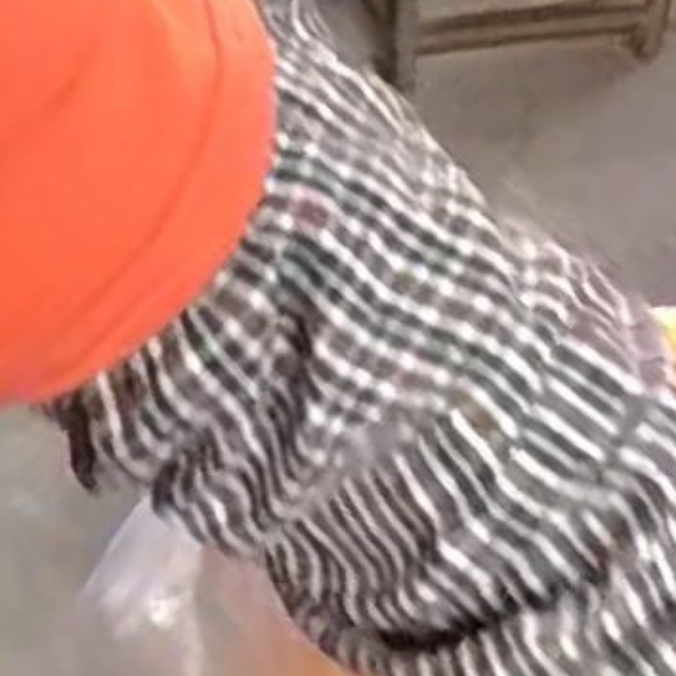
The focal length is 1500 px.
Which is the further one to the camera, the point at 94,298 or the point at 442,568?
the point at 442,568

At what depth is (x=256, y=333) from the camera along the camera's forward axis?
0.268 metres

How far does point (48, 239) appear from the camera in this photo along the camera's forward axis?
0.803 ft

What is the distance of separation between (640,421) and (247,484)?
0.262ft

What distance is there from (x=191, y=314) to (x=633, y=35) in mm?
1395

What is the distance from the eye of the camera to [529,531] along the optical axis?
302 millimetres

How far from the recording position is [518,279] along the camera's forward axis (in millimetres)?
301

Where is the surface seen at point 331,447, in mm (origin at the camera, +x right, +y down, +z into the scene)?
(-1, 21, 289)

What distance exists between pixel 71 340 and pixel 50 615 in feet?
2.550

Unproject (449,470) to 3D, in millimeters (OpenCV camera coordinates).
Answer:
(22, 26, 298)

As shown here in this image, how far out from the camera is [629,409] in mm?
305

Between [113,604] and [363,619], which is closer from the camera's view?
[363,619]

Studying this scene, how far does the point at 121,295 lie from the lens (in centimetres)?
26.0

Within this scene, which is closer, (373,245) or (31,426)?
(373,245)

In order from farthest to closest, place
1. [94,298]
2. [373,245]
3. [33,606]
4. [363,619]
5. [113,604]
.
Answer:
[33,606] > [113,604] > [363,619] > [373,245] > [94,298]

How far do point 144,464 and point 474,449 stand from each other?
0.064 metres

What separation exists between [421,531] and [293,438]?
0.121 ft

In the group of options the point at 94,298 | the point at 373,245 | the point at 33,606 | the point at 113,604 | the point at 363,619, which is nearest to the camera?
the point at 94,298

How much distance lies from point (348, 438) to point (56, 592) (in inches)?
29.86

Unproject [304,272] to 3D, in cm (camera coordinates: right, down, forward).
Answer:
(-0.6, -1.2, 27.9)

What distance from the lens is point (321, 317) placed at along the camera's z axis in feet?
0.917

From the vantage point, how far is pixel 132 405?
27.4 cm

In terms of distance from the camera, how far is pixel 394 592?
0.314 m
